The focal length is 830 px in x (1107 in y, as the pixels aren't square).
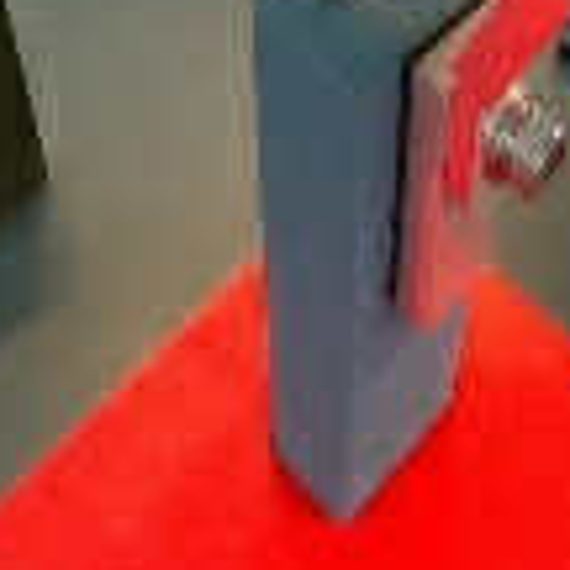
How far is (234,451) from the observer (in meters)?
0.182

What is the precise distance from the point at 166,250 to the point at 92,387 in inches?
1.80

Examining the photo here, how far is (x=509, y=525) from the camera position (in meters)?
0.171

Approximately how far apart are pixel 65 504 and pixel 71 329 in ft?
0.306

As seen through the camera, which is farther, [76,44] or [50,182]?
[76,44]

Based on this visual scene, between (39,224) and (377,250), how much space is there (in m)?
0.181

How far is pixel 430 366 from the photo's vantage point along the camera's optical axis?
173mm

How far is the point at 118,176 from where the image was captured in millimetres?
298

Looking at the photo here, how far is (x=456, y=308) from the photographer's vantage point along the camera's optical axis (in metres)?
0.174

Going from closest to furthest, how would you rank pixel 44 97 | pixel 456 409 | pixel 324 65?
pixel 324 65
pixel 456 409
pixel 44 97

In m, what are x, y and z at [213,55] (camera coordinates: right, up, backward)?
(-0.027, 0.066, -0.330)

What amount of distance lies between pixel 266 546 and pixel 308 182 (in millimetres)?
66

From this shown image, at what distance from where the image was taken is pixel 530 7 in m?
0.102

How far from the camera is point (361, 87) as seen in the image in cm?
11.5

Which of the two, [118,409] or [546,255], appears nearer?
[118,409]

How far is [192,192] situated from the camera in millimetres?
293

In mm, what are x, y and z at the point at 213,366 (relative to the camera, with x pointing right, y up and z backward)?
(-16, -14, -194)

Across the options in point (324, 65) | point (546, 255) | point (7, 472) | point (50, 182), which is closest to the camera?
point (324, 65)

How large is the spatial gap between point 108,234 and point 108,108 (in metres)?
0.049

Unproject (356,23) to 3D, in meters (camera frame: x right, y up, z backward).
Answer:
(0.010, 0.028, -0.123)

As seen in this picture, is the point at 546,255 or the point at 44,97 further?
the point at 44,97

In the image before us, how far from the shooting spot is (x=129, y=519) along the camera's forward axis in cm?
17.4
